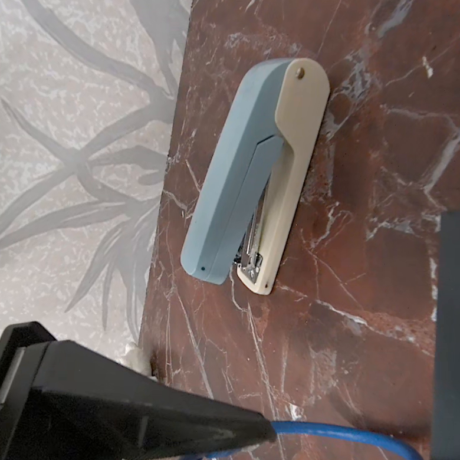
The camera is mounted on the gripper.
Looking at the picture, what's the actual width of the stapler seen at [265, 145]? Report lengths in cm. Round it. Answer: 6 centimetres
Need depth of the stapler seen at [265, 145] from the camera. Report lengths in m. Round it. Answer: 0.26 metres
